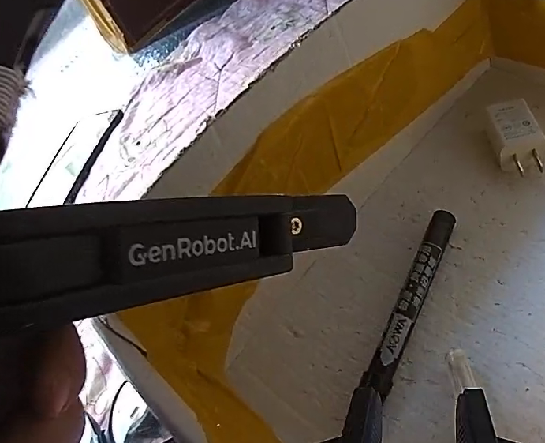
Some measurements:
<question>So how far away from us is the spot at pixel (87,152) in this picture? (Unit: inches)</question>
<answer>20.5 in</answer>
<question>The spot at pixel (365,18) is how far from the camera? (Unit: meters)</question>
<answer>0.240 m</answer>
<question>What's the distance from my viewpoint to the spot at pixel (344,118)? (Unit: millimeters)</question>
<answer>264 mm</answer>
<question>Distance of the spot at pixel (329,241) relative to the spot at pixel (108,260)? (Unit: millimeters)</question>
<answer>98 mm</answer>
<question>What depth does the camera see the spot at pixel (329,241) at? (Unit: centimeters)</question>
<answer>16.7 cm</answer>
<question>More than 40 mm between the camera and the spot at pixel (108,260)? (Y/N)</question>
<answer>Y</answer>
